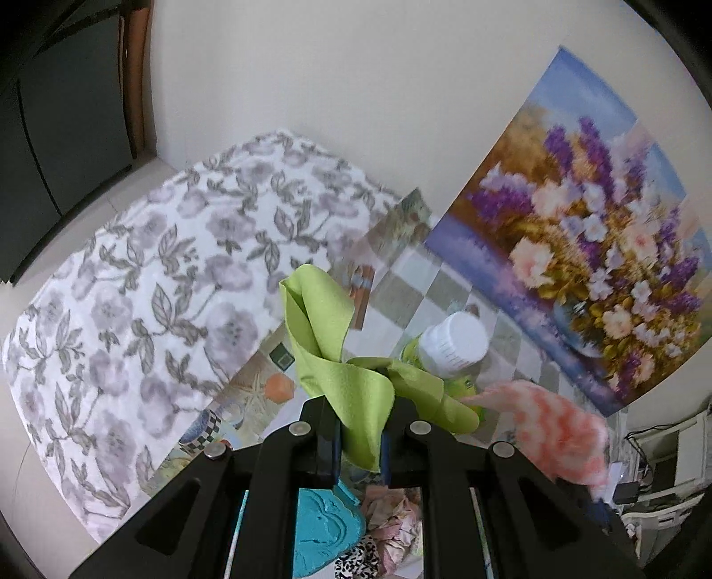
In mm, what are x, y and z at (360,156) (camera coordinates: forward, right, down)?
(464, 10, -284)

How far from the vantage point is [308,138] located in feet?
1.581

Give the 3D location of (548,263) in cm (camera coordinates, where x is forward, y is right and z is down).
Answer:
(32.9, 28.9, -6.3)

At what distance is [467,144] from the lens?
0.357 m

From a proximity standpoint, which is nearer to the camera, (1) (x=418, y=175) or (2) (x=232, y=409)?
(2) (x=232, y=409)

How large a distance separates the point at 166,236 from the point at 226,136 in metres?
0.495

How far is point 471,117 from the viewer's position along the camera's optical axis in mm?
322

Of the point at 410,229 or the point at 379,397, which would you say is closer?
the point at 379,397

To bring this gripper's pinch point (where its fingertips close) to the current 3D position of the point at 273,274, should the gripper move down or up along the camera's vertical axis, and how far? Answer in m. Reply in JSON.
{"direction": "up", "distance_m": 0.074}

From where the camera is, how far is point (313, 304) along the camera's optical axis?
129 millimetres

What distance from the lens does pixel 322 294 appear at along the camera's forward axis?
13.0 cm

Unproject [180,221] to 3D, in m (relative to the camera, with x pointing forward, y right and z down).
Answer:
(0.313, -0.245, -0.118)

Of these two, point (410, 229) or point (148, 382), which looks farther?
point (410, 229)

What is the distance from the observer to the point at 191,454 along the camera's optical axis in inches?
7.69

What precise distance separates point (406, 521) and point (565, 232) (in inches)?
16.32

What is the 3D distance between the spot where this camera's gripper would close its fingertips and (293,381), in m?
0.156

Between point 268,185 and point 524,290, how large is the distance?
0.439 m

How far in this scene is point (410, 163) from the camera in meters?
0.429

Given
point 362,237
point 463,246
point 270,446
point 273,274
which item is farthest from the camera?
point 463,246

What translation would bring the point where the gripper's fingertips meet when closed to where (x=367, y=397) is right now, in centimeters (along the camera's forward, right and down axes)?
(-3.8, 0.5, -0.3)

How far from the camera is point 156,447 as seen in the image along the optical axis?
192 millimetres

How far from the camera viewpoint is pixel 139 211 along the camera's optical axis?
0.976 ft

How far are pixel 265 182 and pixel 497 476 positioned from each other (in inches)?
17.70

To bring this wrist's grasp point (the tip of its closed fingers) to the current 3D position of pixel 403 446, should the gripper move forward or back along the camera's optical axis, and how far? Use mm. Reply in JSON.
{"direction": "back", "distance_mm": 54}

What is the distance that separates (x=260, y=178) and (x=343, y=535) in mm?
466

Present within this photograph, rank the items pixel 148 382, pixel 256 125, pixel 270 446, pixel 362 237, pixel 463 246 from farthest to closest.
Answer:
pixel 256 125 > pixel 463 246 > pixel 362 237 > pixel 148 382 > pixel 270 446

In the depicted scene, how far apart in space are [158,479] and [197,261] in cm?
25.4
